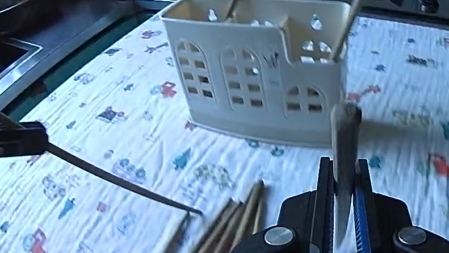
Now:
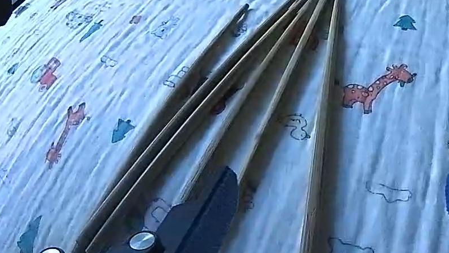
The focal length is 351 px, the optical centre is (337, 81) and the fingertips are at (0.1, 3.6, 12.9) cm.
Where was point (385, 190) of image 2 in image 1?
out of view
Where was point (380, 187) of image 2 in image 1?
out of view
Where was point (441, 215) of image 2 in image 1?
out of view
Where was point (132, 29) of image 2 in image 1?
[100, 218]
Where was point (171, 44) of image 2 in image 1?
[132, 243]
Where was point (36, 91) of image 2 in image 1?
out of view
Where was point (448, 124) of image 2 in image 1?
out of view
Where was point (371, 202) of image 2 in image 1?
out of view
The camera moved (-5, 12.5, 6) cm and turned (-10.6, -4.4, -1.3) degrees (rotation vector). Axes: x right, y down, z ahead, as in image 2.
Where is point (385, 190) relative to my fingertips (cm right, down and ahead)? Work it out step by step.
Match in image 1: out of view, so can't triangulate
Depth: about 16.0 cm
Right of the camera: about 2.3 cm
Down from the camera: about 5.2 cm
Offset = (right, down, depth) - fingertips = (2.3, 5.2, 16.0) - (0.1, 3.6, 12.9) = (2.2, 1.6, 3.1) cm
Between the fingers? no
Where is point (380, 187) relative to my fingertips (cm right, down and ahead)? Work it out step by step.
Match in image 1: out of view, so can't triangulate
Depth: about 16.1 cm
Right of the camera = (x - centre x) * depth / focal length = (380 - 337) * 16.1 / 351 = 2.0 cm
Down from the camera = (y - centre y) * depth / focal length = (187 - 81) * 16.1 / 351 = 4.9 cm
Offset = (right, down, depth) - fingertips = (2.0, 4.9, 16.1) - (0.1, 3.6, 12.9) = (1.9, 1.3, 3.2) cm
Between the fingers? no
